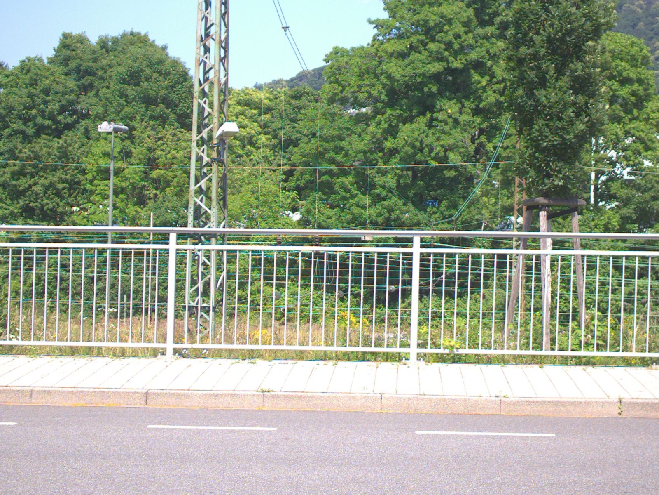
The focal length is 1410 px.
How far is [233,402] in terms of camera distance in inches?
474

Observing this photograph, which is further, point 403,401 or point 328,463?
point 403,401

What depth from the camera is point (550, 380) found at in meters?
13.0

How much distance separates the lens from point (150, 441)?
989cm

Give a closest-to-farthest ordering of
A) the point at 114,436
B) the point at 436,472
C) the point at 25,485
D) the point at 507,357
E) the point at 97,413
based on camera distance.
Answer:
the point at 25,485 → the point at 436,472 → the point at 114,436 → the point at 97,413 → the point at 507,357

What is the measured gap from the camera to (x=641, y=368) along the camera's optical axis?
1402 cm

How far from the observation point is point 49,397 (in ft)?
39.8

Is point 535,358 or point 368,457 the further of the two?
point 535,358

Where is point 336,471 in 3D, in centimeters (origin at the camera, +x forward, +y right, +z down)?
(870, 4, 137)

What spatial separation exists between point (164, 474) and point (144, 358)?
5.75 metres

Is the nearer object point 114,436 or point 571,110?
point 114,436

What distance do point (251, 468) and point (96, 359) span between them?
5711 millimetres

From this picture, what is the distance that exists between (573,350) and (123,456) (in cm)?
777

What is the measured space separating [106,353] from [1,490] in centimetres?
741

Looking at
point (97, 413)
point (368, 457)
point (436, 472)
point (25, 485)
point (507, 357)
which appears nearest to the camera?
point (25, 485)

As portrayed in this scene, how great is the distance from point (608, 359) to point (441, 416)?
14.2 ft

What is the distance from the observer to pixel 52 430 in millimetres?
10374

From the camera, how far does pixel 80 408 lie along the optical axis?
11862 millimetres

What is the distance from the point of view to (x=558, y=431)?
35.5ft

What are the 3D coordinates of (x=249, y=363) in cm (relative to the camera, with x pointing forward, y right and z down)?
(1388, -78, 113)

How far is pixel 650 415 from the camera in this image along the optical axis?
463 inches

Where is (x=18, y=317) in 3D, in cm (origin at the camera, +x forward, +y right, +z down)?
(1663, -367, 82)

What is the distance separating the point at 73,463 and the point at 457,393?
14.1 ft
